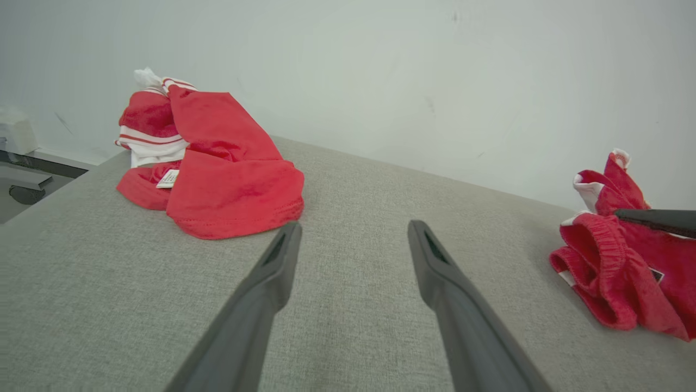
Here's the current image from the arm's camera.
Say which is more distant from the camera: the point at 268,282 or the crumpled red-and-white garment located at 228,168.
the crumpled red-and-white garment located at 228,168
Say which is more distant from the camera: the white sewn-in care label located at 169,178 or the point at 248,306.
the white sewn-in care label located at 169,178
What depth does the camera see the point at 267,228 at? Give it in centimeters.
about 22.8 centimeters
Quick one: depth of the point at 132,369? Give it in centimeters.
about 13.7 centimeters
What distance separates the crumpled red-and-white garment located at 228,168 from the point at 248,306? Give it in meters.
about 0.189 meters
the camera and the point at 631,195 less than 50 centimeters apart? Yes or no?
yes
